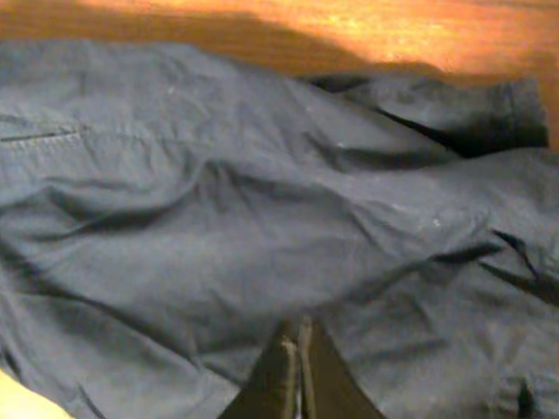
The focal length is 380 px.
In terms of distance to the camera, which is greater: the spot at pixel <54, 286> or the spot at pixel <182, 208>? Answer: the spot at pixel <54, 286>
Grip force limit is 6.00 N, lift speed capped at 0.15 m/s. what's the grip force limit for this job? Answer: 6.00 N
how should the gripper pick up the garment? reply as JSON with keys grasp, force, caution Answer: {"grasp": "pinch a raised fold", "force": "gentle but firm", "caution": "lift slowly so it doesn't snag or drag"}
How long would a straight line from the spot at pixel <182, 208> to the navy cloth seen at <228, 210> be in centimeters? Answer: 3.5 centimetres
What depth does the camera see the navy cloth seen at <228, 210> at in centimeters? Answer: 23.7 centimetres
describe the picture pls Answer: A crumpled dark grey-blue garment lies on a wooden surface, with the tip of a gripper blurred at the bottom edge.
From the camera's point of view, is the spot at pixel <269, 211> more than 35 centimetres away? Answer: no
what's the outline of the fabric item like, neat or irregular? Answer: It's irregular, spread out unevenly with folds and creases.
